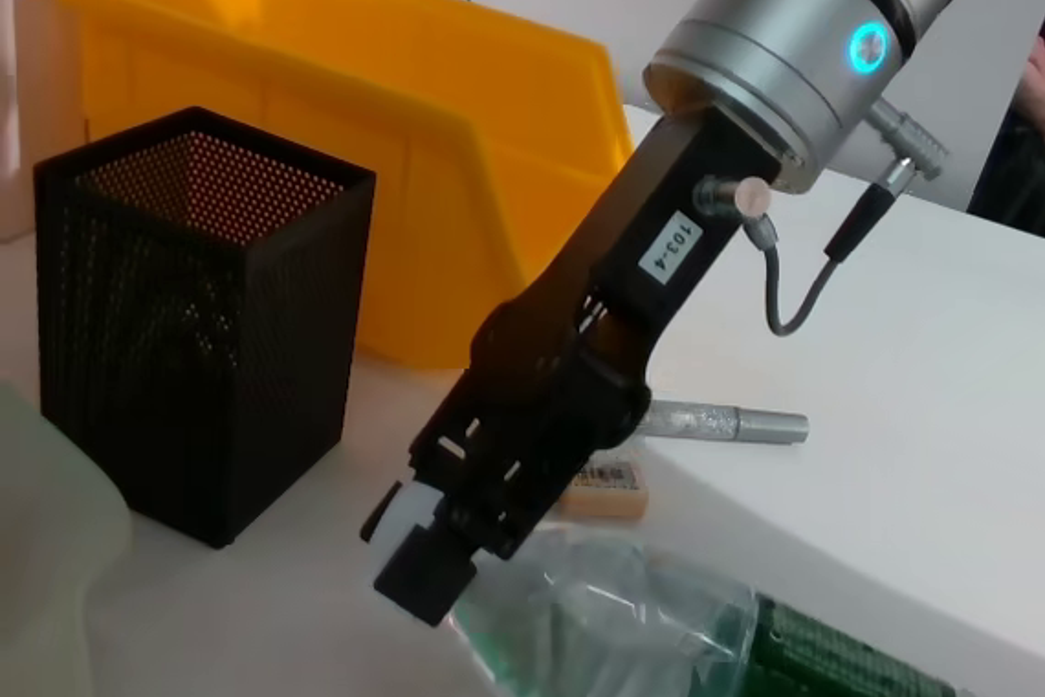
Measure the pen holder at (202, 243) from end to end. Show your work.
Physical size ≈ 13.4 cm
Edges: (159, 520), (213, 114)
Size in pixels = √((213 - 159)² + (520 - 114)²) = 410 px
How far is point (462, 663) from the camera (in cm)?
33.6
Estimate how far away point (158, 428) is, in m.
0.342
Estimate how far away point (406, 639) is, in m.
0.340
